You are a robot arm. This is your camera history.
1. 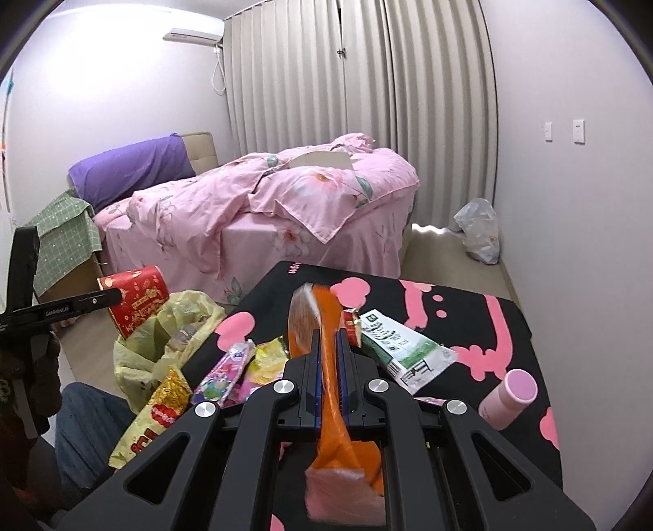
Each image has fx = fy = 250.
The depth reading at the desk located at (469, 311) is 40.6 cm.
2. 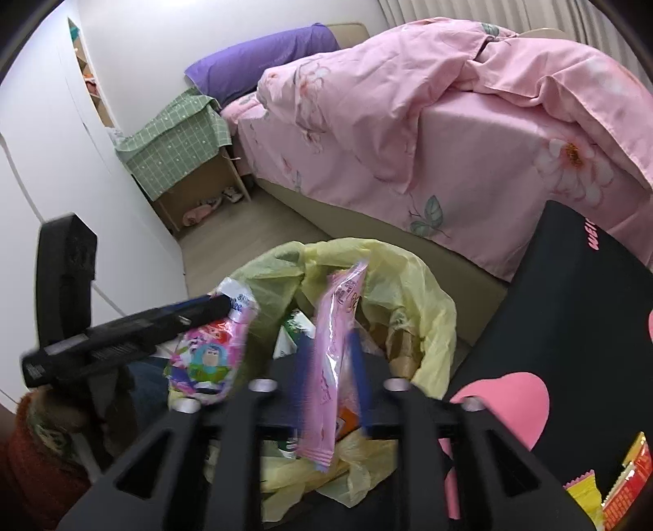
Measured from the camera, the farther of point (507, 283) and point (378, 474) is point (507, 283).
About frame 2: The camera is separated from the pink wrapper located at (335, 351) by 11.1 cm.
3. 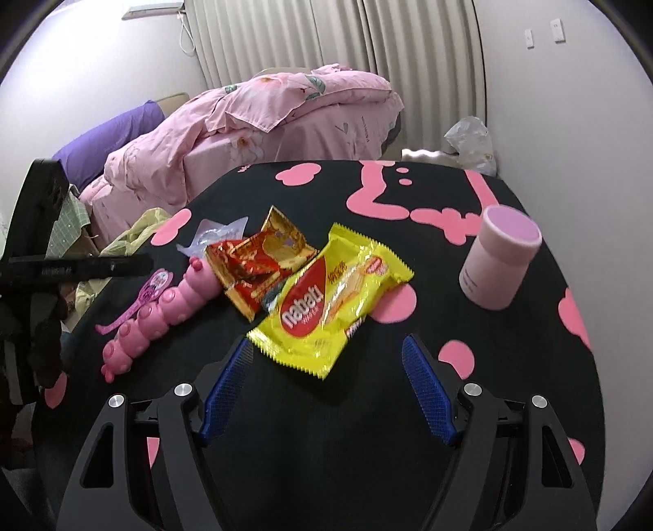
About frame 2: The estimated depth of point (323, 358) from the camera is 11.0 cm.
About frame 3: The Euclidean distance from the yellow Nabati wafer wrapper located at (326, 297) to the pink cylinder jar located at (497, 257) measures 12.4 cm.
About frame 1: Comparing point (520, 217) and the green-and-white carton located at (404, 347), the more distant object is point (520, 217).
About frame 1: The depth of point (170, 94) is 163.4 cm.
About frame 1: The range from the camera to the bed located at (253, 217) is 65.2 cm.
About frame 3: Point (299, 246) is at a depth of 21.0 cm.
